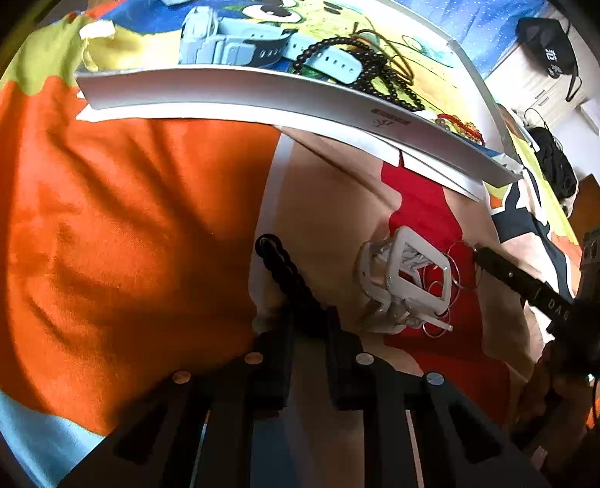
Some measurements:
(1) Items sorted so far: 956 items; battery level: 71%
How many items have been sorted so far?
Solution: 956 items have been sorted so far.
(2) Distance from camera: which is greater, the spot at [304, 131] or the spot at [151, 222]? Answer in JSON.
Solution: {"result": "spot at [304, 131]"}
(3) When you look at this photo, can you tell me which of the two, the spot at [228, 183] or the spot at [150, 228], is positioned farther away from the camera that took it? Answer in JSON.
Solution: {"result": "spot at [228, 183]"}
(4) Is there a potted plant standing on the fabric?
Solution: No, there is no potted plant on the fabric.
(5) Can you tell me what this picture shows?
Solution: Black gripper jaws reach over a brightly coloured printed fabric with a white claw-shaped clip on it, near a shallow box holding beaded strands and light blue straps.
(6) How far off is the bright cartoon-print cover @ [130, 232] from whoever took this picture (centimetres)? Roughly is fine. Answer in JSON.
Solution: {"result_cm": 7}
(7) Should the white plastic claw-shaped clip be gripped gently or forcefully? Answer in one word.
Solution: Gently
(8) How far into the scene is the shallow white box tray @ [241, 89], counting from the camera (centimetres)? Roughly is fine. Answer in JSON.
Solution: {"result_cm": 9}
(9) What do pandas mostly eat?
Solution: Mostly bamboo
